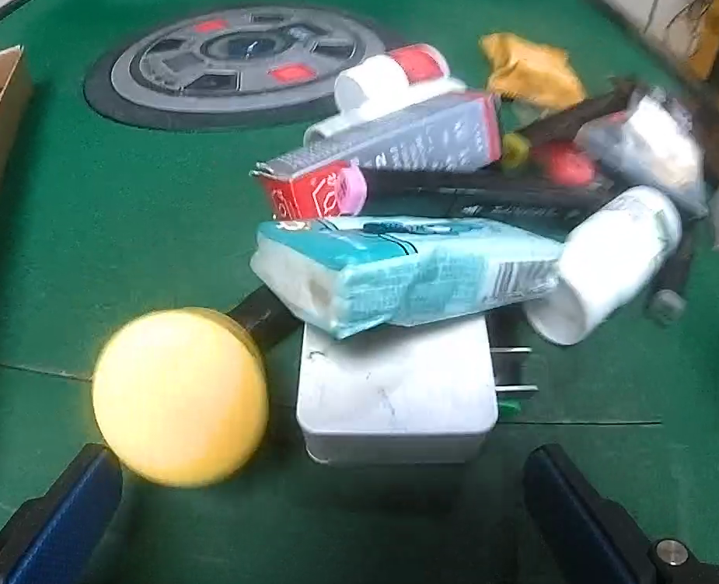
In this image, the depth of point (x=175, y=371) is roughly 3.6 in.
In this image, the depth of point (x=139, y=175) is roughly 7.1 in.
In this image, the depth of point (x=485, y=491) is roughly 4.4 in.
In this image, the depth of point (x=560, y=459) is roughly 3.8 in.
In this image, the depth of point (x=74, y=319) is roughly 5.2 in.
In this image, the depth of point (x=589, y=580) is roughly 2.7 in.
